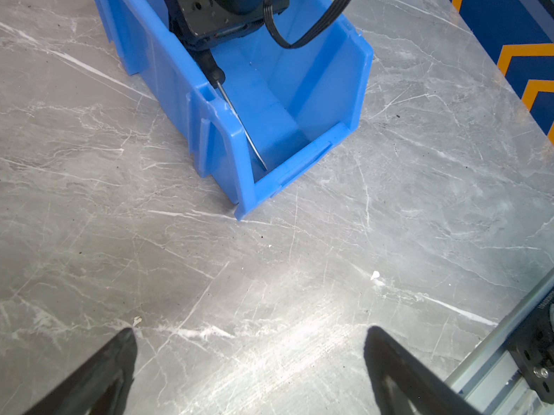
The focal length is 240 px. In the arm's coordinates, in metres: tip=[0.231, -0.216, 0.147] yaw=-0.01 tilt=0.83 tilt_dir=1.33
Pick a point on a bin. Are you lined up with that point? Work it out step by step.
Bin: pixel (294, 92)
Spot straight below the gripper: (215, 314)
Offset right in the picture ≈ 0.078 m
Offset up in the picture ≈ 0.223 m
Picture right, in the arm's axes = (cos(yaw), sin(yaw)) = (cos(-0.01), sin(-0.01)) = (1.000, -0.010)
Picture up, in the arm's axes = (-sin(yaw), cos(yaw)) = (0.010, 1.000)
Move = offset right × picture right + offset up × picture up = 0.078 × (1.000, -0.010) + 0.223 × (0.010, 1.000) = (0.080, 0.222) m
Target = tip + move = (0.231, -0.216) + (0.080, 0.222) = (0.311, 0.006) m
Distance to move = √(0.080² + 0.222²) = 0.236 m
Lined up (within 0.02 m)? 0.236 ≥ 0.02, so no
